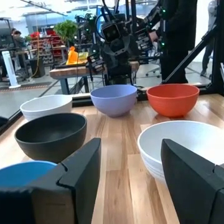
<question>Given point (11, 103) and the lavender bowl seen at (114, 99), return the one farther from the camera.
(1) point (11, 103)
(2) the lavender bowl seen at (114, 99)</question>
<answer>1</answer>
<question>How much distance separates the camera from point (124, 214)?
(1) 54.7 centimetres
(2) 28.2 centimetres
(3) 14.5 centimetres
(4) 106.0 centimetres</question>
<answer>2</answer>
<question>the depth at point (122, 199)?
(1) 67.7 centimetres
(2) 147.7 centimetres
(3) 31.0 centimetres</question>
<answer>3</answer>
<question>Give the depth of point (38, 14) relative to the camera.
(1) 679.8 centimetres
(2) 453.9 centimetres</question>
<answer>2</answer>
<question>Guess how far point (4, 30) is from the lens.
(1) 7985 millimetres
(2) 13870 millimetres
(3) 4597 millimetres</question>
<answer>3</answer>
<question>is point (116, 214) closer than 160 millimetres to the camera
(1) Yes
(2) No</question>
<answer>2</answer>
